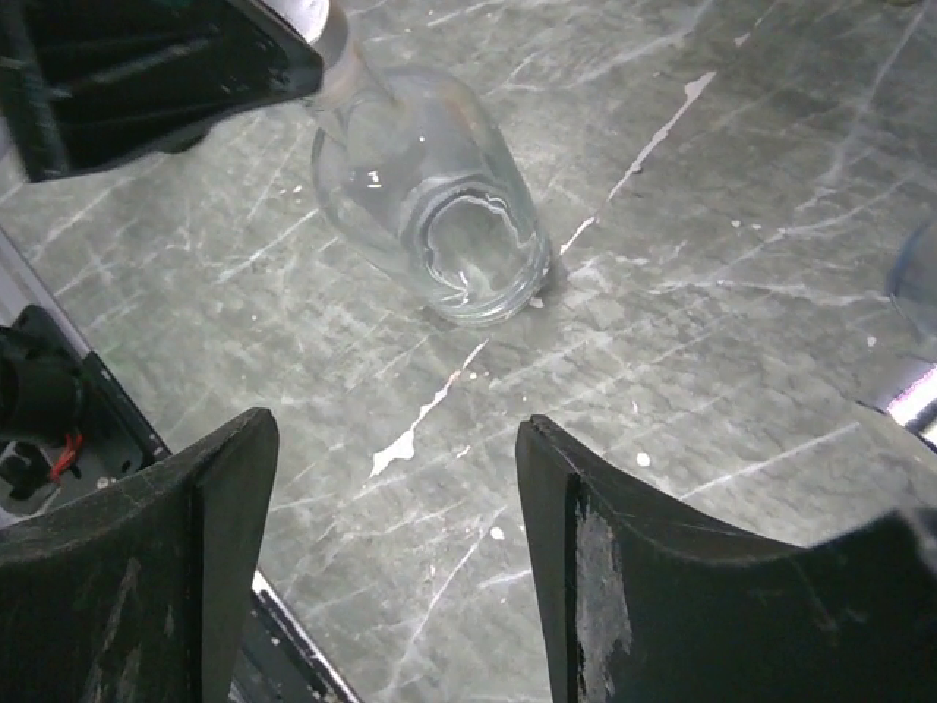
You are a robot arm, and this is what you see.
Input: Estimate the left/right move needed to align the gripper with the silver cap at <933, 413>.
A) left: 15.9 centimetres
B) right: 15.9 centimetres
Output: B)
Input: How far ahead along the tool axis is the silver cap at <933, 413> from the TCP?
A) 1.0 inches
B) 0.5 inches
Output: A)
